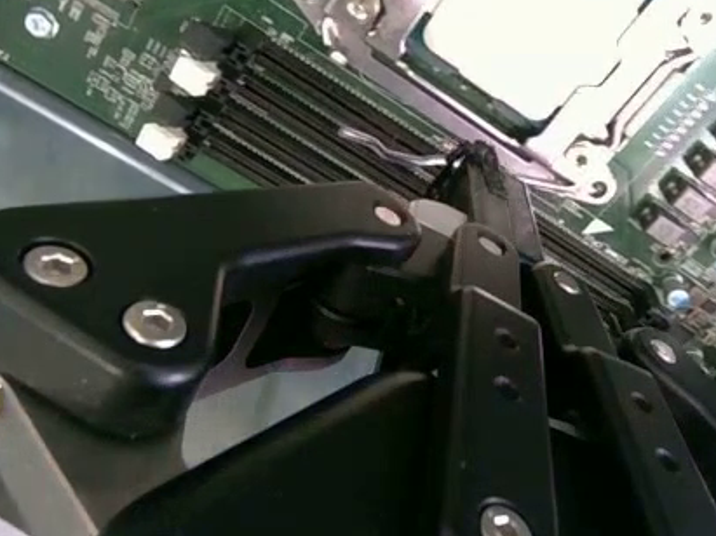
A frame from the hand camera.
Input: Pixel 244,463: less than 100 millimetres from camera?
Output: yes
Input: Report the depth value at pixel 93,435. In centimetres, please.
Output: 7.6 centimetres
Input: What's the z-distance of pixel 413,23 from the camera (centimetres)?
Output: 16.6 centimetres
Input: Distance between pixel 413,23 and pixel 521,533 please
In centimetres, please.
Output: 13.2 centimetres
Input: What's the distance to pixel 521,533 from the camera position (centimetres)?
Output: 6.6 centimetres
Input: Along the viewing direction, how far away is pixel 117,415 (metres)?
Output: 0.075 metres
